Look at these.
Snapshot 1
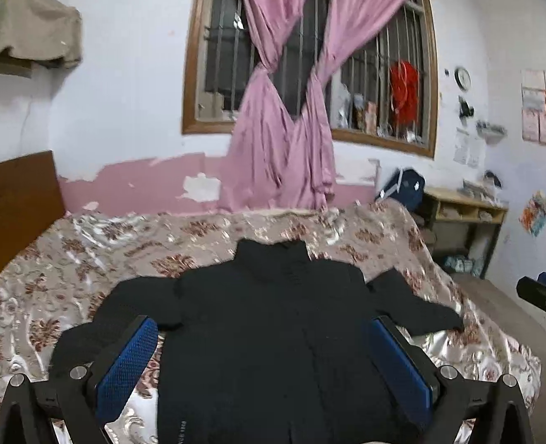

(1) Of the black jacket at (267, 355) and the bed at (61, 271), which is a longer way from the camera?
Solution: the bed
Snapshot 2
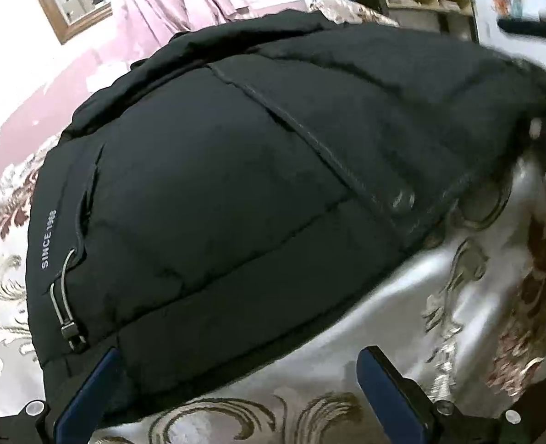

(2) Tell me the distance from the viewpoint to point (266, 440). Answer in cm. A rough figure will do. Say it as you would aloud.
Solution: eleven centimetres
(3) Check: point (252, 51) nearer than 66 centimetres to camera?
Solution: yep
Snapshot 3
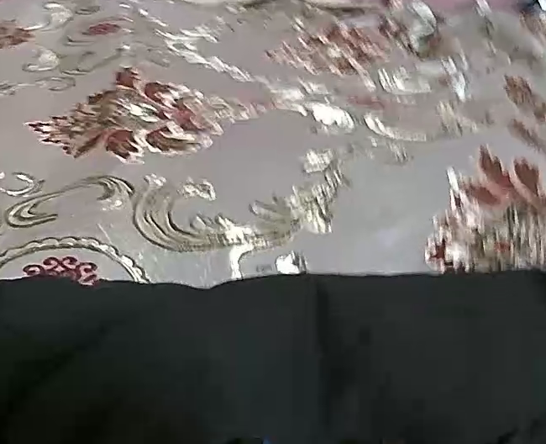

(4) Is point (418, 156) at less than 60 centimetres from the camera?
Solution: yep
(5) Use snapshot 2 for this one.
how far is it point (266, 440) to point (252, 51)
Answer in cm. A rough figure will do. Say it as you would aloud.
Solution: thirty-eight centimetres
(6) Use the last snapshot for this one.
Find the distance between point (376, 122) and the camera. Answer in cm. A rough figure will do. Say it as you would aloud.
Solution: thirty-six centimetres
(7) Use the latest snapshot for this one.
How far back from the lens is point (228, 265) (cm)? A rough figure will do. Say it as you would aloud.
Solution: twenty-four centimetres
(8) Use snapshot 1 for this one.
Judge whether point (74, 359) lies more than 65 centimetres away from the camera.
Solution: nope
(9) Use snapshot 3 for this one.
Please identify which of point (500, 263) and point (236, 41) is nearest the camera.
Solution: point (500, 263)
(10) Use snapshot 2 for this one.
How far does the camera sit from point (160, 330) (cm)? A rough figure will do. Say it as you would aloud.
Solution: twelve centimetres
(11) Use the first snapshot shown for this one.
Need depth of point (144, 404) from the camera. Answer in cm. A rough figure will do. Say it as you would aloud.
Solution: thirty-three centimetres
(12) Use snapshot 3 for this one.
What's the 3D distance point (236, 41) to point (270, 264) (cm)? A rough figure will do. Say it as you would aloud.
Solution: forty-one centimetres
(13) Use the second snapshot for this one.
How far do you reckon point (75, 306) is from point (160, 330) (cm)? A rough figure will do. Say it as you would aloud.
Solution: six centimetres
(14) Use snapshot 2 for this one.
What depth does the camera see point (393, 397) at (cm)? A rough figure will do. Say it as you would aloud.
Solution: seven centimetres
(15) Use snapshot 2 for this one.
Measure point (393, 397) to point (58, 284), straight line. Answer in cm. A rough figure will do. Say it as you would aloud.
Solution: nineteen centimetres
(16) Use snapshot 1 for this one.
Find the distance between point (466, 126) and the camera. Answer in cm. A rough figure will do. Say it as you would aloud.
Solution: one hundred sixty-two centimetres
